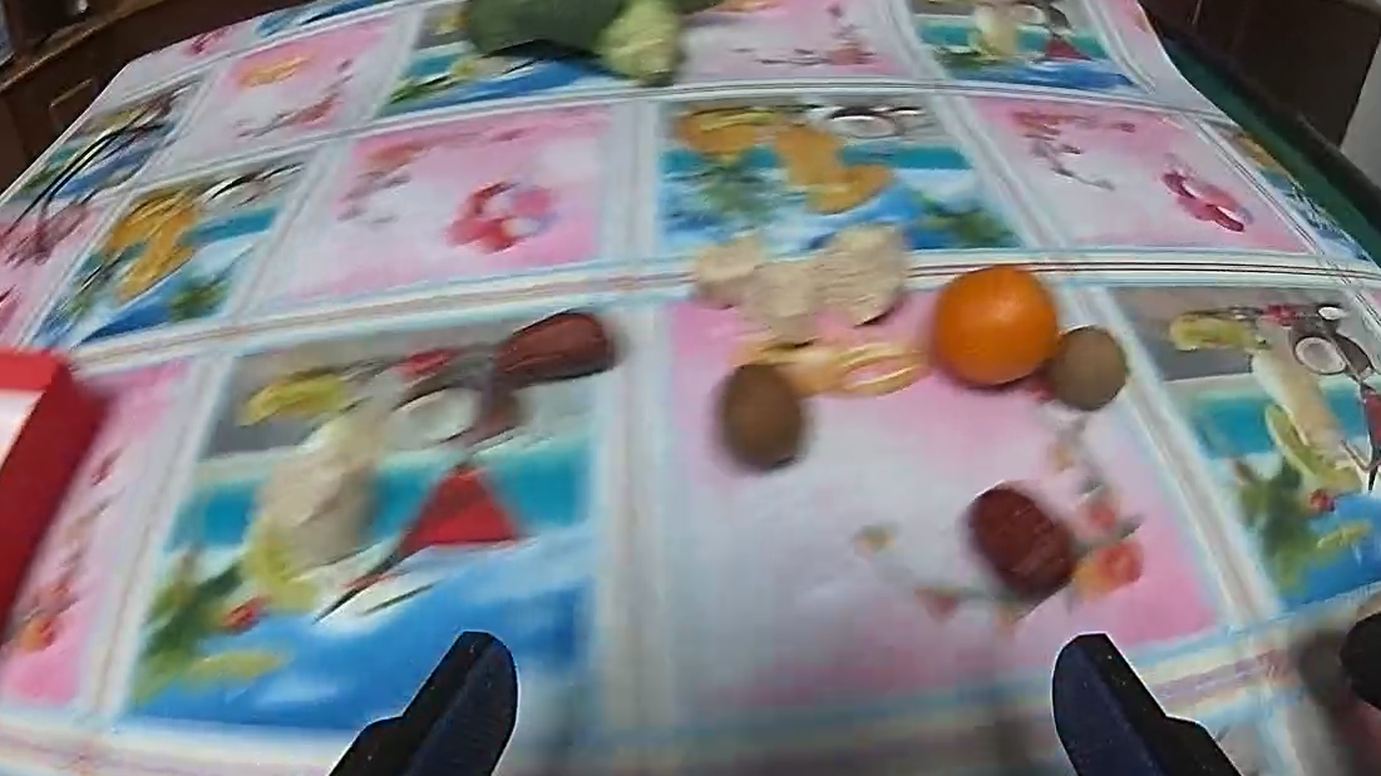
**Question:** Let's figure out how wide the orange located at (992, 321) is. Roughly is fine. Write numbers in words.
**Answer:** three centimetres

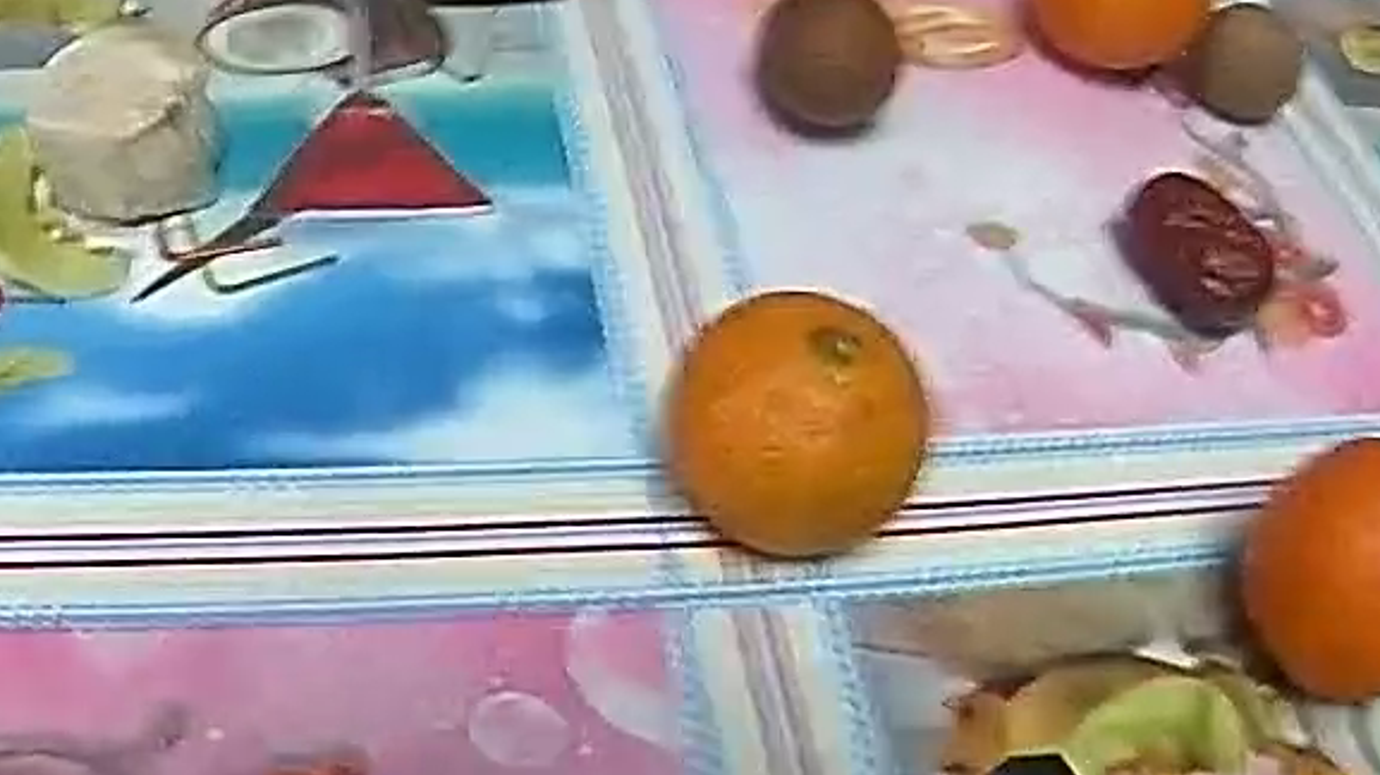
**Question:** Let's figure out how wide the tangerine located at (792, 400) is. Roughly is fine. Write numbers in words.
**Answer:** three centimetres

